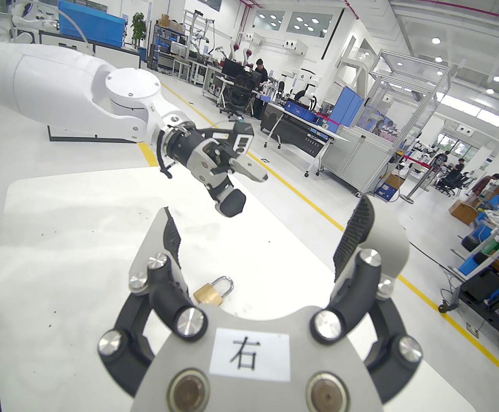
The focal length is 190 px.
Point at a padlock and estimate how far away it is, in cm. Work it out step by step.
Pixel: (205, 295)
Edges: (209, 283), (222, 301)
Size in the image = √((222 - 209)² + (301 - 283)²) = 22 px
True size ≈ 4.0 cm
Distance from the camera = focal length × true size / size in the image = 190 × 4.0 / 22 = 34.5 cm
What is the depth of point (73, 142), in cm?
187.3
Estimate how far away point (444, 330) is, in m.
1.353
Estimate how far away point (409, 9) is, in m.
3.351
